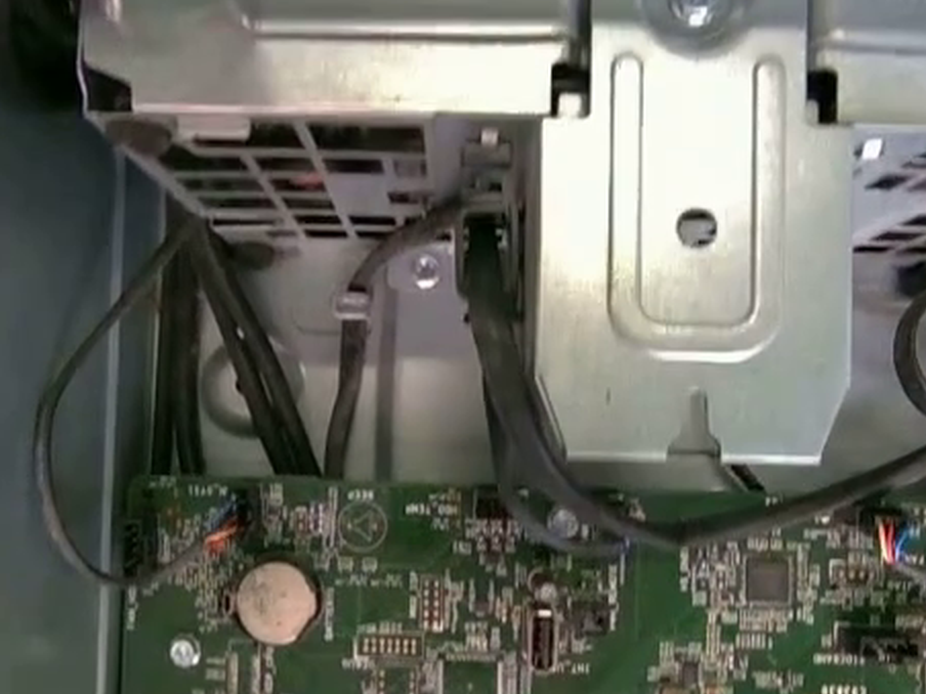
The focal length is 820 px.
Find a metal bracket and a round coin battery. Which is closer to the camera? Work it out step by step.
Metal bracket: pixel (691, 224), depth ≈ 12.7 cm
Round coin battery: pixel (275, 602), depth ≈ 20.0 cm
Depths: 12.7 < 20.0
Answer: metal bracket
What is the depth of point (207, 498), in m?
0.208
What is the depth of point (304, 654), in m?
0.206
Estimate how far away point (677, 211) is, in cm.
12.5
